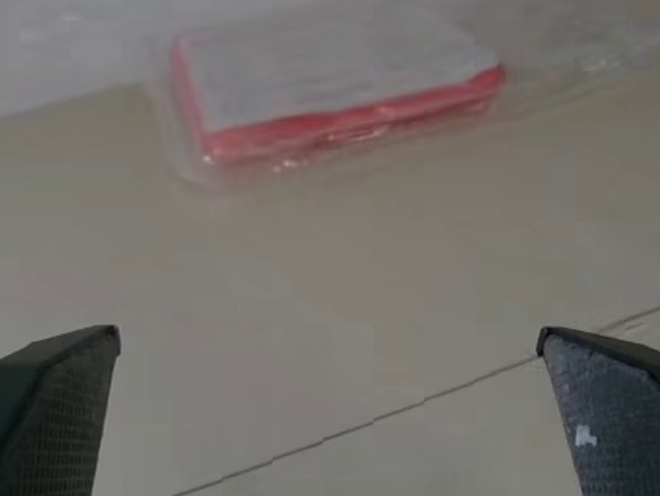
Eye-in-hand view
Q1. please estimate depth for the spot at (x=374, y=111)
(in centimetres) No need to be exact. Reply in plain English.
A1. The range from the camera to the spot at (x=374, y=111) is 43cm.

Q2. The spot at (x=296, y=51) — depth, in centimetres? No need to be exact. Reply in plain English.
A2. The spot at (x=296, y=51) is at a depth of 50cm.

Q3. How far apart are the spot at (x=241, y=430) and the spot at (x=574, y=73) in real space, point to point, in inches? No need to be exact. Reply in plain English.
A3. Measured in 3D, the distance from the spot at (x=241, y=430) to the spot at (x=574, y=73) is 14in.

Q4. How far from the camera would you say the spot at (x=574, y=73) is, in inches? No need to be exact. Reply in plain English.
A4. From where the picture was taken, the spot at (x=574, y=73) is about 18in away.

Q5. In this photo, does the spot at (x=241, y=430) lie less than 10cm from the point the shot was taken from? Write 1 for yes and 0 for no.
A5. 0

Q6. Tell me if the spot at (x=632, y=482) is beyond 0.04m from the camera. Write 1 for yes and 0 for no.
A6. 1

